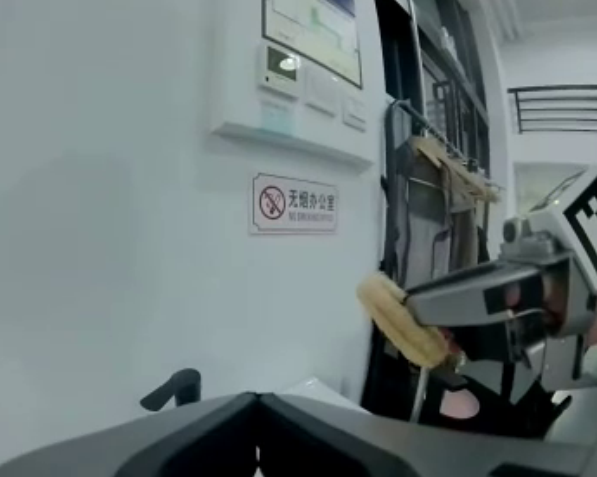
> Could you estimate how far the surface at 421,196 is from the camera (metres)?
0.900 m
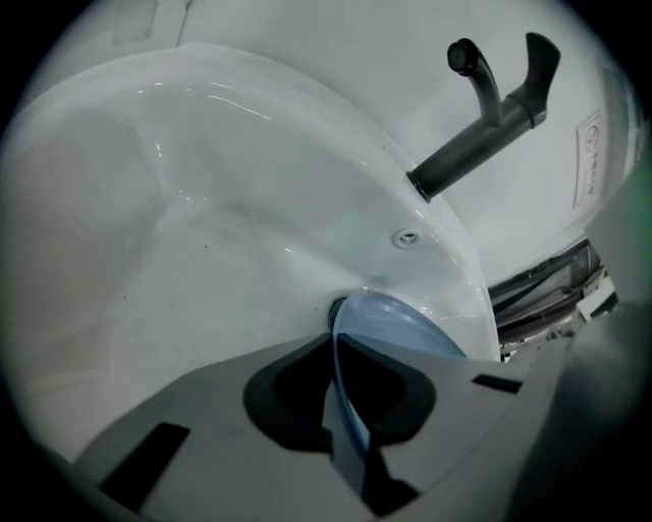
> Could you estimate how far the surface at 313,142 is from the camera (metres)?
0.096 m
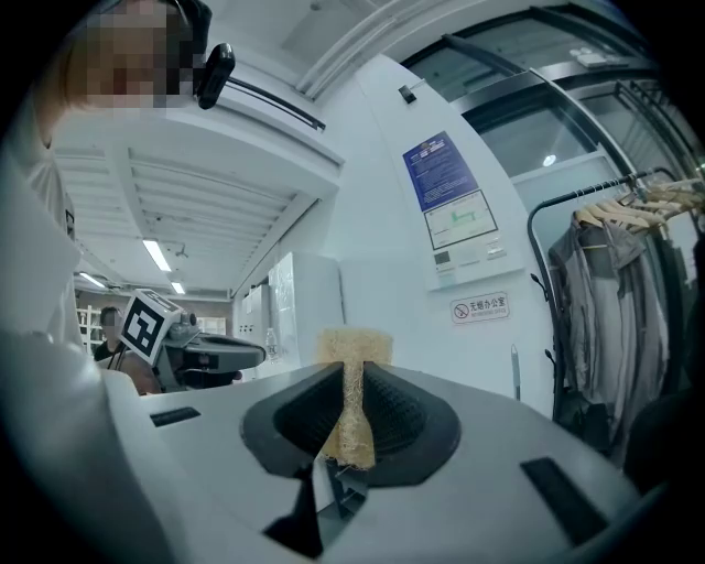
> Could you estimate how far the surface at 469,263 is from the camera (metres)?
0.618 m
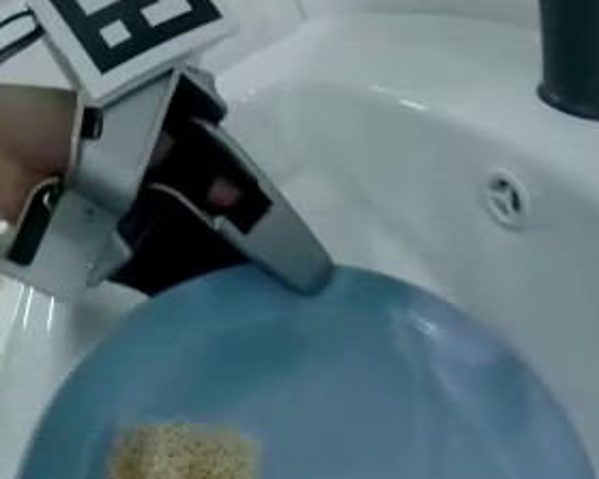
> Could you estimate how far the surface at 129,39 is from the camera (metres)?
0.107 m
